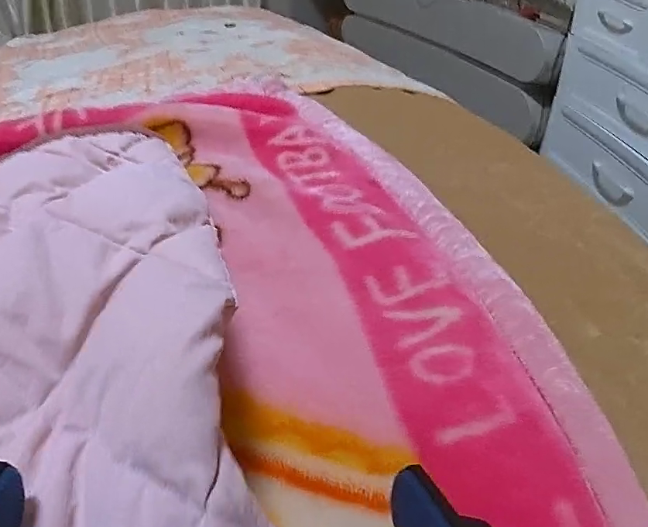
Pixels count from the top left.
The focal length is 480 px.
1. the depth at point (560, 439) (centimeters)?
I'd estimate 21.7 centimeters.
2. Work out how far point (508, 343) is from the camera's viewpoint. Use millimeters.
Looks like 267 millimeters.
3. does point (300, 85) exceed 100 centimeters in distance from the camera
no
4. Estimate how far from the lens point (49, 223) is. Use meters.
I'd say 0.181 meters.
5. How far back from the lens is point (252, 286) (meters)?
The camera is 0.281 meters from point (252, 286).
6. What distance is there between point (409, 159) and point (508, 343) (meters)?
Best guess: 0.239 meters.
